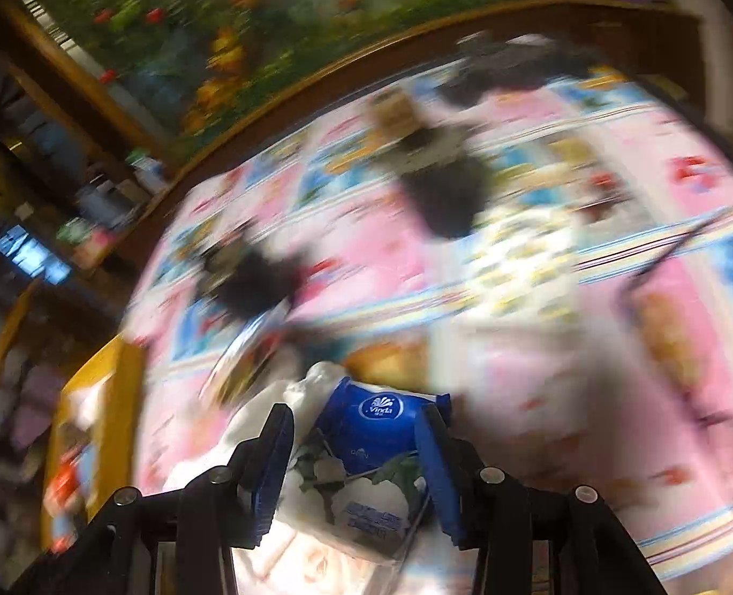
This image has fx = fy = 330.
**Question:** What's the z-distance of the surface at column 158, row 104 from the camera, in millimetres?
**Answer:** Estimated at 1070 millimetres.

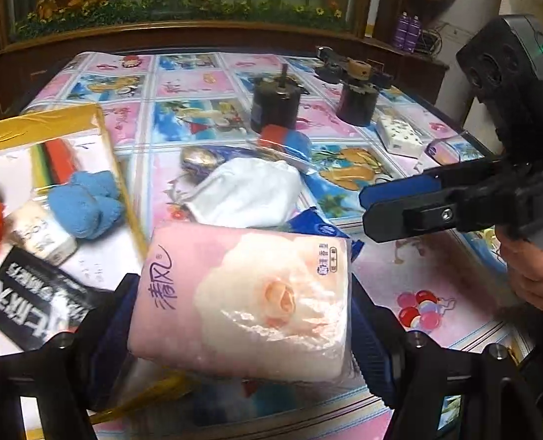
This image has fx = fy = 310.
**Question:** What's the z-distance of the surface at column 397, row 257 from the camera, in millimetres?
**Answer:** Estimated at 251 millimetres.

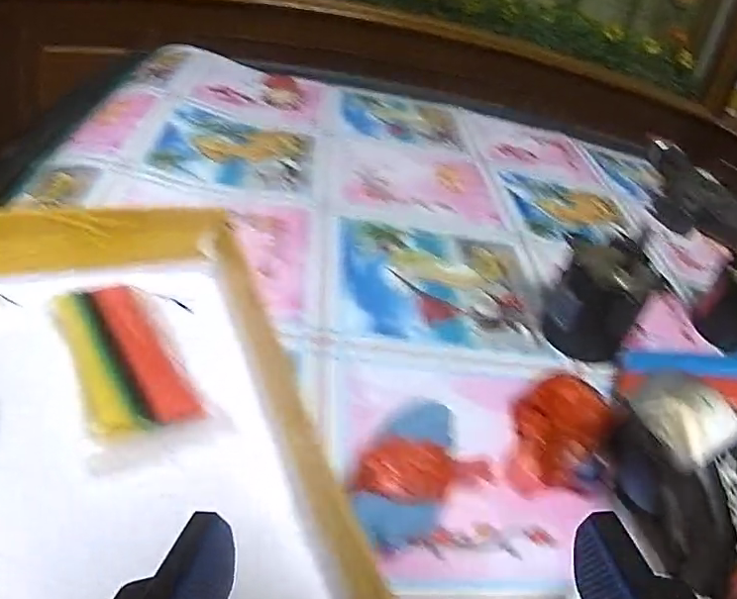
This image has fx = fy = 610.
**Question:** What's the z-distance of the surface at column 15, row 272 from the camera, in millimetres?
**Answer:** Estimated at 282 millimetres.

